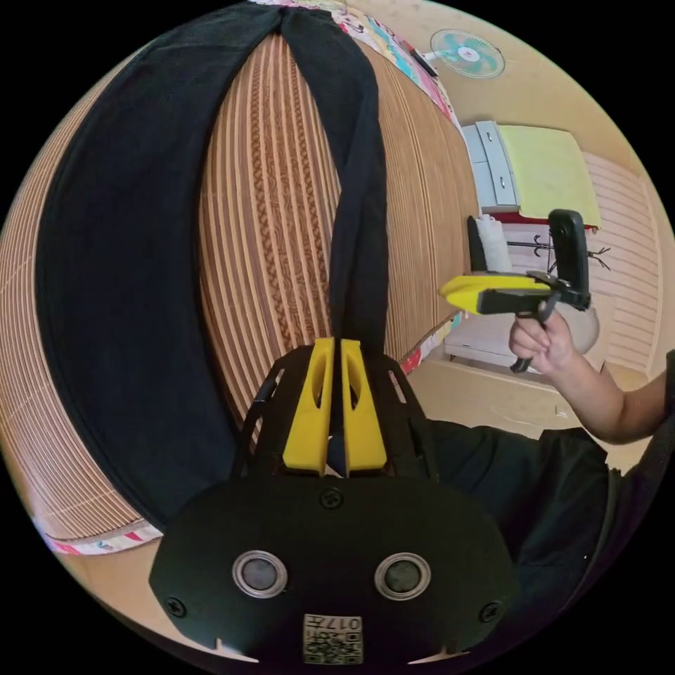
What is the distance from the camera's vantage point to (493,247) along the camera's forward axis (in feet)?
1.587
